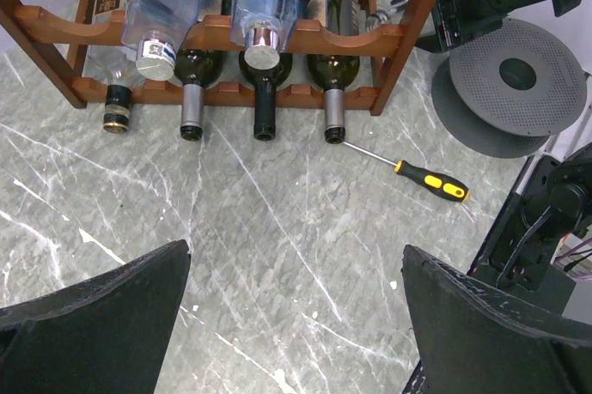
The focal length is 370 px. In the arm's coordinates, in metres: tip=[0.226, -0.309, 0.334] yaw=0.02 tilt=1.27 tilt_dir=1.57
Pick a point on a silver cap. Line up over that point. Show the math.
Silver cap: pixel (261, 38)
Spot straight below the gripper: (279, 321)
Gap right in the image ≈ -0.032 m
Gap up in the image ≈ 0.242 m
Image right, in the arm's axes = (cos(yaw), sin(yaw)) = (cos(0.02), sin(0.02)) = (1.000, 0.020)
Image up, in the arm's axes = (-sin(yaw), cos(yaw)) = (-0.020, 1.000)
Move = gap right × image right + gap up × image up = -0.032 × (1.000, 0.020) + 0.242 × (-0.020, 1.000) = (-0.037, 0.241) m
Goal = tip + move = (0.226, -0.309) + (-0.037, 0.241) = (0.189, -0.068) m
Length of the move = √((-0.037)² + 0.241²) = 0.244 m
Lined up to begin with (within 0.02 m)? 0.244 ≥ 0.02, so no
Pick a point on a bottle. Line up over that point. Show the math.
Bottle: pixel (266, 79)
Spot straight below the gripper: (279, 321)
Gap right in the image ≈ -0.033 m
Gap up in the image ≈ 0.303 m
Image right, in the arm's axes = (cos(yaw), sin(yaw)) = (cos(0.02), sin(0.02)) = (1.000, 0.020)
Image up, in the arm's axes = (-sin(yaw), cos(yaw)) = (-0.020, 1.000)
Move = gap right × image right + gap up × image up = -0.033 × (1.000, 0.020) + 0.303 × (-0.020, 1.000) = (-0.039, 0.302) m
Goal = tip + move = (0.226, -0.309) + (-0.039, 0.302) = (0.187, -0.007) m
Length of the move = √((-0.039)² + 0.302²) = 0.305 m
Lined up to begin with (within 0.02 m)? 0.305 ≥ 0.02, so no
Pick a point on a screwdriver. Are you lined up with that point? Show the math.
Screwdriver: pixel (443, 184)
Spot straight below the gripper: (279, 321)
Gap right in the image ≈ 0.208 m
Gap up in the image ≈ 0.176 m
Image right, in the arm's axes = (cos(yaw), sin(yaw)) = (cos(0.02), sin(0.02)) = (1.000, 0.020)
Image up, in the arm's axes = (-sin(yaw), cos(yaw)) = (-0.020, 1.000)
Move = gap right × image right + gap up × image up = 0.208 × (1.000, 0.020) + 0.176 × (-0.020, 1.000) = (0.204, 0.180) m
Goal = tip + move = (0.226, -0.309) + (0.204, 0.180) = (0.430, -0.129) m
Length of the move = √(0.204² + 0.180²) = 0.272 m
Lined up (within 0.02 m)? 0.272 ≥ 0.02, so no
